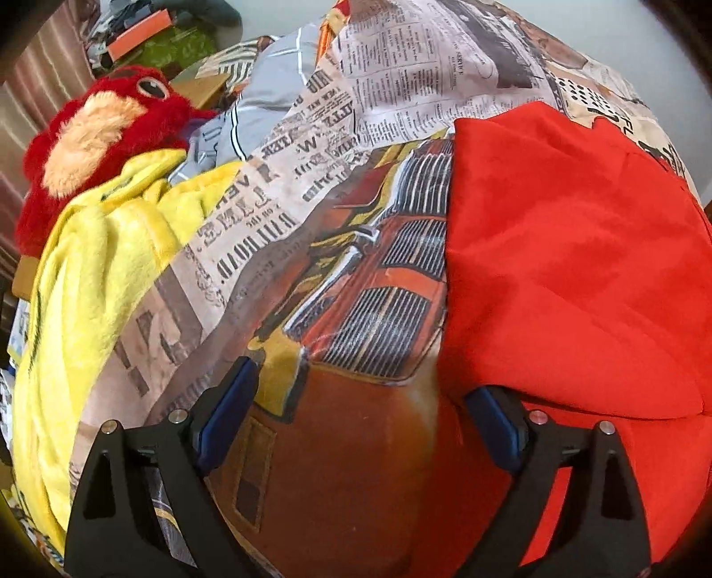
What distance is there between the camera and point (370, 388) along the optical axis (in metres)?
0.118

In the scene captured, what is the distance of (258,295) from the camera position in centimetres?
14.9

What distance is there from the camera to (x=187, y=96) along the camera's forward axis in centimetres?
33.7

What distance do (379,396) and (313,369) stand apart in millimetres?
34

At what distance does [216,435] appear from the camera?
6.7 centimetres

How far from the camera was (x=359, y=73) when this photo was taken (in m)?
0.205

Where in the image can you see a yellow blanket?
[98,276]

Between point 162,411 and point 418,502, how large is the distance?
0.423 feet

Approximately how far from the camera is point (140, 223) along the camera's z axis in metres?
0.132

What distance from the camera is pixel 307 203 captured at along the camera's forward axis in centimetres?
18.5

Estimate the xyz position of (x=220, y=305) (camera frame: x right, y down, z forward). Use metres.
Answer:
(-0.079, 0.011, 0.145)

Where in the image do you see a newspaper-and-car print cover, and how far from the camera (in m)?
[312,222], 0.178 m

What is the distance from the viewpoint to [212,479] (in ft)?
0.288

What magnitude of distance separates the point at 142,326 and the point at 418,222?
17.2 centimetres

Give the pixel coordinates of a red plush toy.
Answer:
(98, 129)

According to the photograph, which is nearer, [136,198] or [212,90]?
[136,198]

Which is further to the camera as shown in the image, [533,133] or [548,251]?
[533,133]

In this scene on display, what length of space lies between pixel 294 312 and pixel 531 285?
0.395 ft

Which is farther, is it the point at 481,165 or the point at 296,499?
the point at 481,165

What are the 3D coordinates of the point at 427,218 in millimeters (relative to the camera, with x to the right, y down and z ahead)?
(46, -44, 169)
